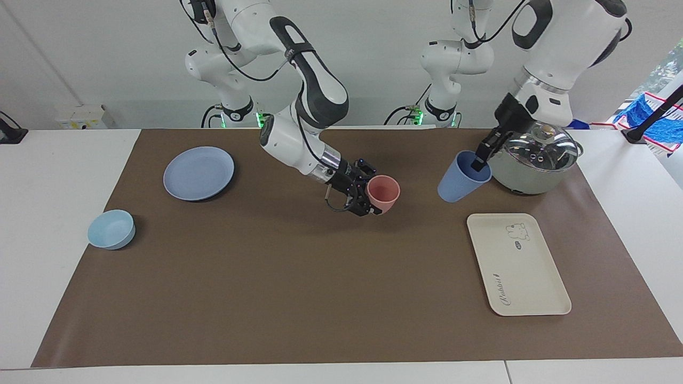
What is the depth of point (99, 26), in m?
1.498
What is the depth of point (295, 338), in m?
0.815
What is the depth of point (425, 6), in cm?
149.0
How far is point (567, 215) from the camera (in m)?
1.044
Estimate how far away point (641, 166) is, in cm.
118.0
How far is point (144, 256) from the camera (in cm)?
93.3
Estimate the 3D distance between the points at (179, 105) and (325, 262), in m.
1.451
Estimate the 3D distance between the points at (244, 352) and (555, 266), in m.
0.870
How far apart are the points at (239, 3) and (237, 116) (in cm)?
61.2
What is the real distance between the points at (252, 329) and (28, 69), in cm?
186.1
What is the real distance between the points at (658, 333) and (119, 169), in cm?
165.4
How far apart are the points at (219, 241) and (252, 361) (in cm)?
34.8
